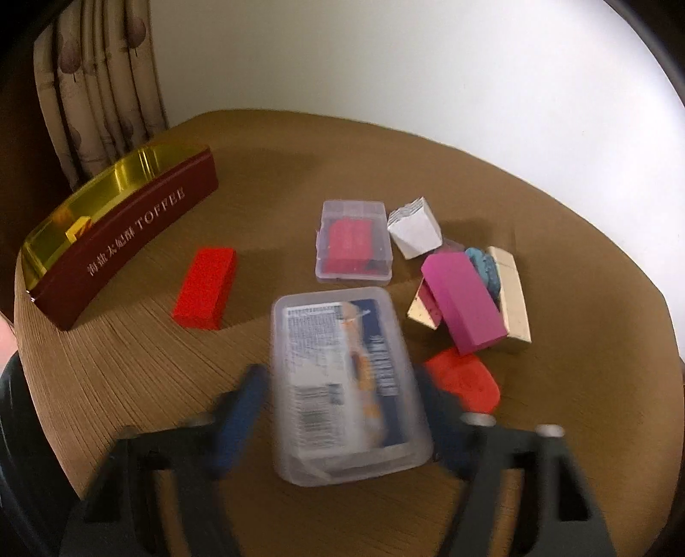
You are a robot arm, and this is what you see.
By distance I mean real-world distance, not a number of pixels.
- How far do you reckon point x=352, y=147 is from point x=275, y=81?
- 29.5 centimeters.
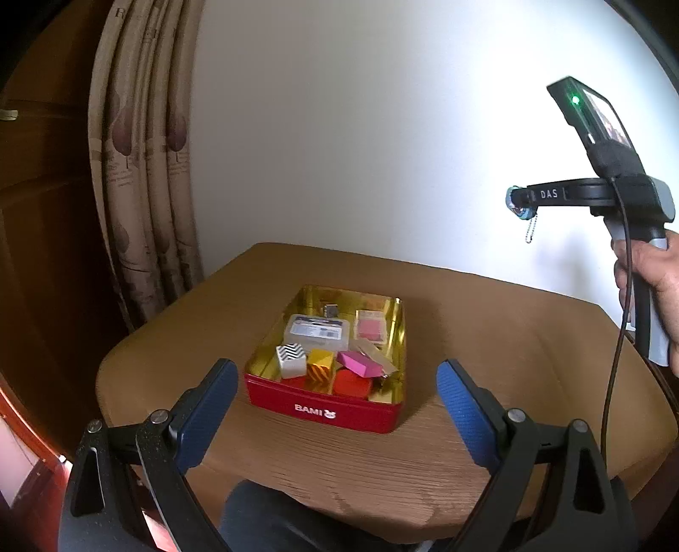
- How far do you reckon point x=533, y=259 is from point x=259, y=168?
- 84.9 centimeters.
